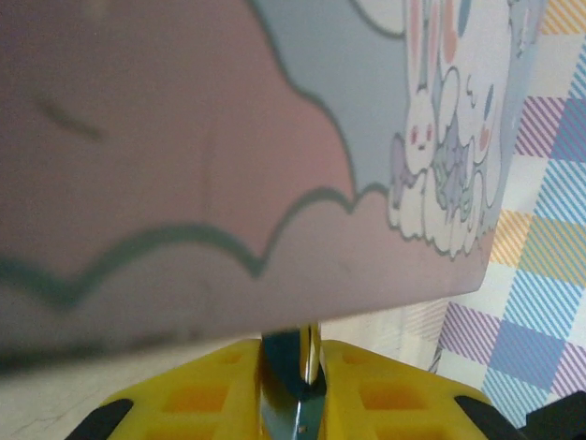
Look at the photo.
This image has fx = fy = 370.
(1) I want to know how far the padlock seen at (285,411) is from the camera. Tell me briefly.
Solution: 7.9 centimetres or so.
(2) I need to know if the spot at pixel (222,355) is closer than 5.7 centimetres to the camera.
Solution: no
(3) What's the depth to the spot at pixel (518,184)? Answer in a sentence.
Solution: I'd say 57.5 centimetres.
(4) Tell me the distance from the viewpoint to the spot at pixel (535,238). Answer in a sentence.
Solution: The camera is 56.5 centimetres from the spot at pixel (535,238).
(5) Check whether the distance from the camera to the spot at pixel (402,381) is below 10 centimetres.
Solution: yes
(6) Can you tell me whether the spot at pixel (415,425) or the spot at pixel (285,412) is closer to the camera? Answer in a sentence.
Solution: The spot at pixel (415,425) is closer to the camera.
